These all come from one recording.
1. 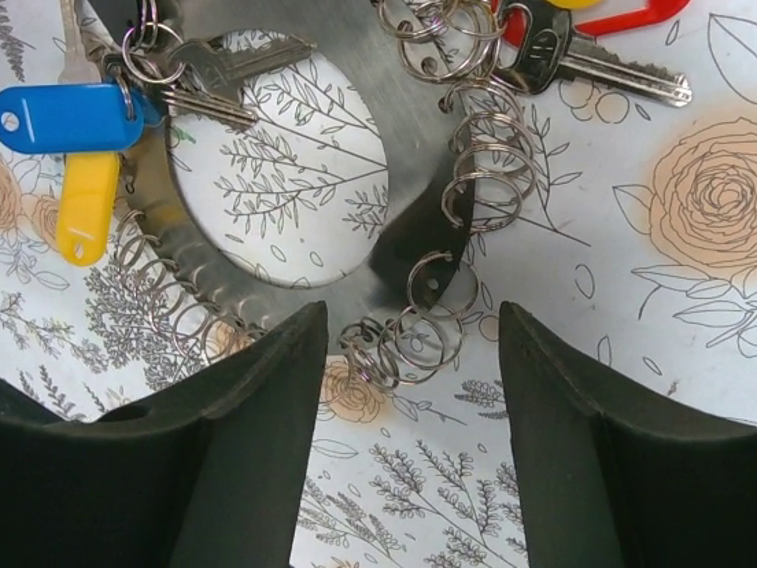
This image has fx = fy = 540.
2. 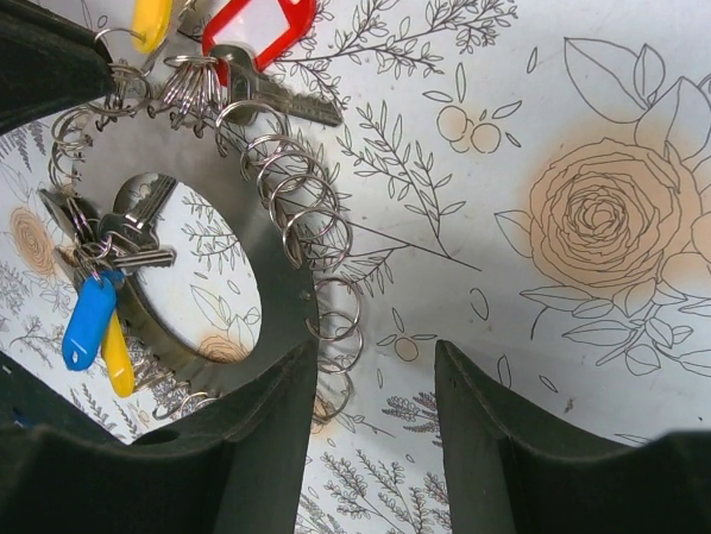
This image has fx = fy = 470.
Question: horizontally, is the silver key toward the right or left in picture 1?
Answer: Left.

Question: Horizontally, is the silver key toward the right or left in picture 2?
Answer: Left.

